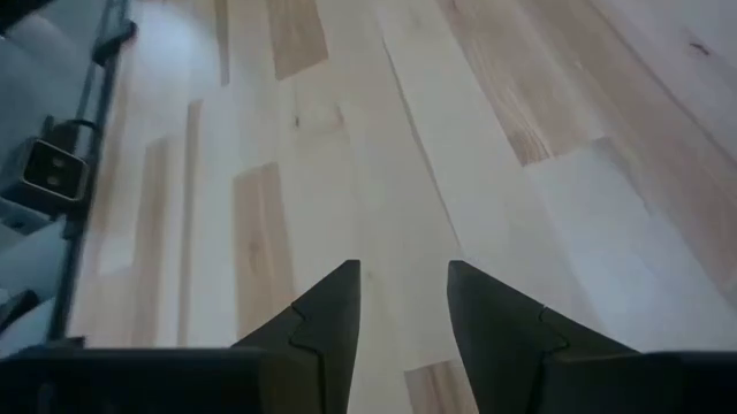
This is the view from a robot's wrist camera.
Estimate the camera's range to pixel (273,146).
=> About 0.266 metres.
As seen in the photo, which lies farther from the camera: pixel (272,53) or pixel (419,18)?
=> Pixel (272,53).
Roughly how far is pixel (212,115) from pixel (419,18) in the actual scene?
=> About 0.180 metres.
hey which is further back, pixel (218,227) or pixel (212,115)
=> Pixel (212,115).
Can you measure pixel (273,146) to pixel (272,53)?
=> About 0.099 metres.
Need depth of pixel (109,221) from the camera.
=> About 0.297 metres.
